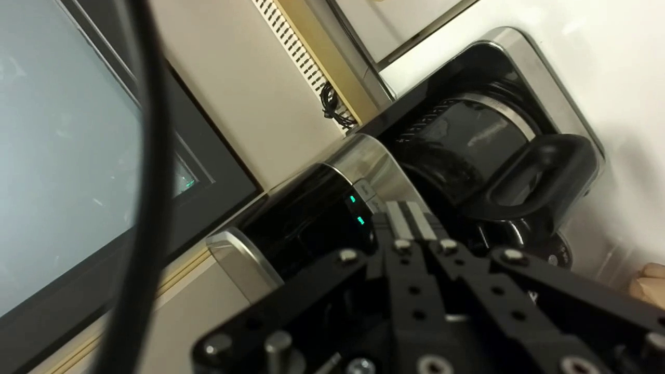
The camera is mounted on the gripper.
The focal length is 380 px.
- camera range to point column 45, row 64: 58.2 centimetres
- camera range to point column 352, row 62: 70.0 centimetres
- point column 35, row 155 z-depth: 56.7 centimetres
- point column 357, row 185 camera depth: 27.8 centimetres
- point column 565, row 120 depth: 36.9 centimetres
